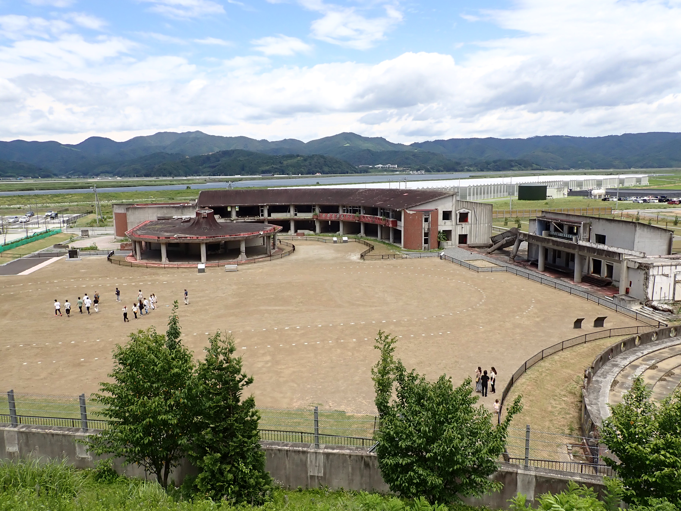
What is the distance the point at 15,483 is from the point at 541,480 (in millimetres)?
17372

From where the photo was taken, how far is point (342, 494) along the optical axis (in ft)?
55.6

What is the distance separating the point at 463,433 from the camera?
1335 centimetres

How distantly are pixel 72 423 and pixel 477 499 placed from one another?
15.7 meters

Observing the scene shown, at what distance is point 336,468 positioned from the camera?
17.4 metres

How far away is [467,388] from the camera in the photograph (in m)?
15.1

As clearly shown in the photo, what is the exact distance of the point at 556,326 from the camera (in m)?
33.2

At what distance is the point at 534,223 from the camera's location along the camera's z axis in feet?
191

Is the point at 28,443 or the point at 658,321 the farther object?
the point at 658,321

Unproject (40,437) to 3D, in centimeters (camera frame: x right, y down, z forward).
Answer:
(-1185, 720, 1866)

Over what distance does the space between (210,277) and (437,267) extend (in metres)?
25.1

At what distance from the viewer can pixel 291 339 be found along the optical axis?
101 feet

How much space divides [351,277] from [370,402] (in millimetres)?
27725

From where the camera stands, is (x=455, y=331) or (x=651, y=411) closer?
(x=651, y=411)

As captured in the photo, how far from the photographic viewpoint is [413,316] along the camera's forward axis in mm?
35554

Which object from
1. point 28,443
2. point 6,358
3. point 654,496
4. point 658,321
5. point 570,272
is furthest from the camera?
point 570,272

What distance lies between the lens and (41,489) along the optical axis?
1506 centimetres

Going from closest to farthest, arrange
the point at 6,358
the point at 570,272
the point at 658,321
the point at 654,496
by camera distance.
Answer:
the point at 654,496
the point at 6,358
the point at 658,321
the point at 570,272

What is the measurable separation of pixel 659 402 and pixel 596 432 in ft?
19.0

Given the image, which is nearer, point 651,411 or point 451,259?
point 651,411

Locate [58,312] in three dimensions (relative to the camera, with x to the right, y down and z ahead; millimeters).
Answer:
(-21572, 4361, 36231)

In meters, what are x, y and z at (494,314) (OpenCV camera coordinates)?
(11.67, 4.46, 36.14)

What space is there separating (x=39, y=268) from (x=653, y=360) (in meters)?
60.0
